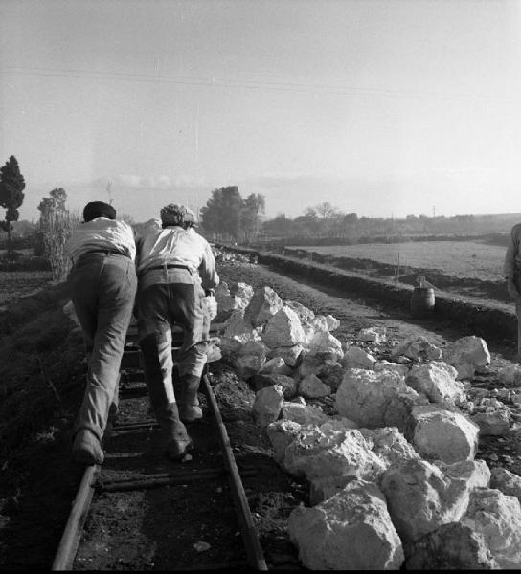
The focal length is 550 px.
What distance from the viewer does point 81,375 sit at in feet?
21.3

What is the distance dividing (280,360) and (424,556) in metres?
3.57

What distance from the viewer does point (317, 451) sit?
11.2ft

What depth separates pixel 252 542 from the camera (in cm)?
262

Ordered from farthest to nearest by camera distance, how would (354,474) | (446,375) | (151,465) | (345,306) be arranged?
1. (345,306)
2. (446,375)
3. (151,465)
4. (354,474)

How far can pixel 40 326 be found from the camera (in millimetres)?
13266

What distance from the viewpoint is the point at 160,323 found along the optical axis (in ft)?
13.4

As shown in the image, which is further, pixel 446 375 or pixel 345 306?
pixel 345 306

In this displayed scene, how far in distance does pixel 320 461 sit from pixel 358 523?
905 mm

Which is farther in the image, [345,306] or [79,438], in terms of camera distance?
[345,306]

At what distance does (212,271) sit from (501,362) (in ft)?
15.9

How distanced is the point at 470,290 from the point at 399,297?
135 inches

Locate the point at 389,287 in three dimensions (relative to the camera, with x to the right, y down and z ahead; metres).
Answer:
(3.56, 0.01, 15.32)

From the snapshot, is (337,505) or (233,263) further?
(233,263)

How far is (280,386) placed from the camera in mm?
4898

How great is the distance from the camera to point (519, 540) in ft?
8.63

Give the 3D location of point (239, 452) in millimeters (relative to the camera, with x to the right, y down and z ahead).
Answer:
(-147, 1180, 3955)

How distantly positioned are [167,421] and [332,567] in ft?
5.68

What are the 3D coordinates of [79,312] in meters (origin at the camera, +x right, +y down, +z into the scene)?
(-1.27, 0.18, 3.90)

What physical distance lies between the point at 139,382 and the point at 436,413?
129 inches

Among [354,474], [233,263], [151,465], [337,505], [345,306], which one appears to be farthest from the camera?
[233,263]

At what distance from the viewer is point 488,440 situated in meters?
4.50

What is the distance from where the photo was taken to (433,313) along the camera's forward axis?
12148 millimetres
